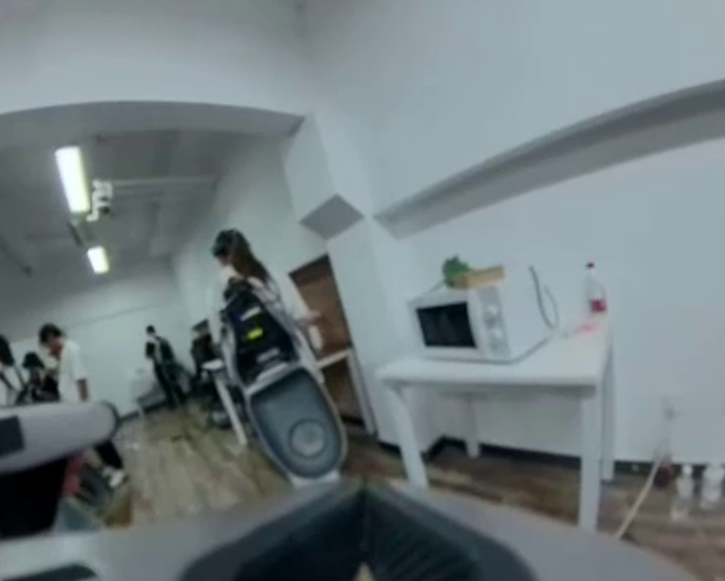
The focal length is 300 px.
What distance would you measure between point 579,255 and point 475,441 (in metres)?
1.159

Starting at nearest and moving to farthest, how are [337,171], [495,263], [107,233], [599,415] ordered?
1. [599,415]
2. [495,263]
3. [337,171]
4. [107,233]

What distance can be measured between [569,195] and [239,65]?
5.681 ft

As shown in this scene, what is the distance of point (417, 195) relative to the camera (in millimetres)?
1436

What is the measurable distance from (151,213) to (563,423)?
218.27 inches

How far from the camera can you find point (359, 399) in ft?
7.361

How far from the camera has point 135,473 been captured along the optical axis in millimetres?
2321

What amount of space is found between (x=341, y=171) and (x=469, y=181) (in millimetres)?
667

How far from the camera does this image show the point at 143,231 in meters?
4.688

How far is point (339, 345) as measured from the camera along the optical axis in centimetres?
233.2

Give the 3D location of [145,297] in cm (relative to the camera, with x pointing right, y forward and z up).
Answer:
(-447.3, 545.8, -2.7)

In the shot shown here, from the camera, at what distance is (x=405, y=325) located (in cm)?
167.5

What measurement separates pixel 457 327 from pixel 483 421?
2.864ft

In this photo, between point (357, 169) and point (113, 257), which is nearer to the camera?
point (357, 169)

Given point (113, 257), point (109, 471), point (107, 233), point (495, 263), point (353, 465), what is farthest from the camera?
point (113, 257)

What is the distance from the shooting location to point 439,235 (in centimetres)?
155.4

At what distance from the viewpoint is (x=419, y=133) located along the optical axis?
134.0cm

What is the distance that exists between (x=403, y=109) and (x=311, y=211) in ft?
2.432

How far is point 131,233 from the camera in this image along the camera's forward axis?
4551 millimetres

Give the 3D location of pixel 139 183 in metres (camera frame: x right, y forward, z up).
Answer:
(-2.388, 2.803, 1.227)

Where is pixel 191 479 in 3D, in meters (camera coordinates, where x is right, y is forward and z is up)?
(-1.488, 2.056, -1.579)

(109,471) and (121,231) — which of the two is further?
(121,231)

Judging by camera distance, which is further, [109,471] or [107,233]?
[107,233]
